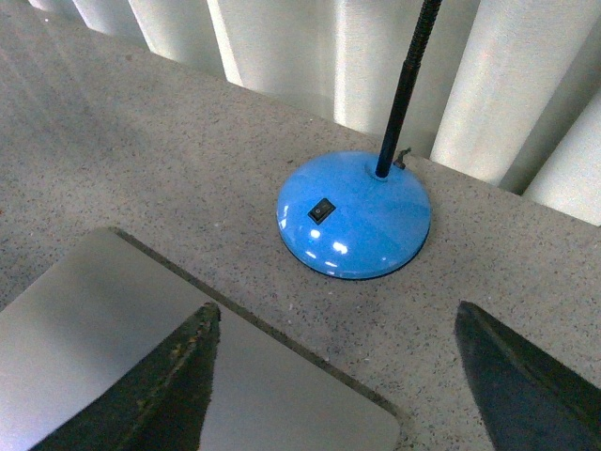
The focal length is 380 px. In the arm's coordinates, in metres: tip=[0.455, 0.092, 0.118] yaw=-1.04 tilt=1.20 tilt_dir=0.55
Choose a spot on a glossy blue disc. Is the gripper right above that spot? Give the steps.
Glossy blue disc: pixel (377, 227)
Where the gripper would land: (325, 438)
Offset right in the image ≈ 0.048 m
Offset up in the image ≈ 0.153 m
Image right, in the arm's axes = (cos(yaw), sin(yaw)) = (cos(-1.04), sin(-1.04)) = (0.506, -0.862)
Image up, in the arm's axes = (-sin(yaw), cos(yaw)) = (0.862, 0.506)
Move = offset right × image right + offset up × image up = 0.048 × (0.506, -0.862) + 0.153 × (0.862, 0.506) = (0.156, 0.036) m
Target = tip + move = (0.455, 0.092) + (0.156, 0.036) = (0.611, 0.128) m
Length of the move = √(0.156² + 0.036²) = 0.160 m
Lined up (within 0.02 m)? 0.160 ≥ 0.02, so no
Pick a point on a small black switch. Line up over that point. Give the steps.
Small black switch: pixel (322, 210)
Where the gripper would land: (325, 438)
Offset right in the image ≈ 0.002 m
Offset up in the image ≈ 0.162 m
Image right, in the arm's axes = (cos(yaw), sin(yaw)) = (cos(-1.04), sin(-1.04)) = (0.506, -0.862)
Image up, in the arm's axes = (-sin(yaw), cos(yaw)) = (0.862, 0.506)
Move = offset right × image right + offset up × image up = 0.002 × (0.506, -0.862) + 0.162 × (0.862, 0.506) = (0.141, 0.080) m
Target = tip + move = (0.455, 0.092) + (0.141, 0.080) = (0.596, 0.172) m
Length of the move = √(0.141² + 0.080²) = 0.162 m
Lined up to begin with (within 0.02 m)? 0.162 ≥ 0.02, so no
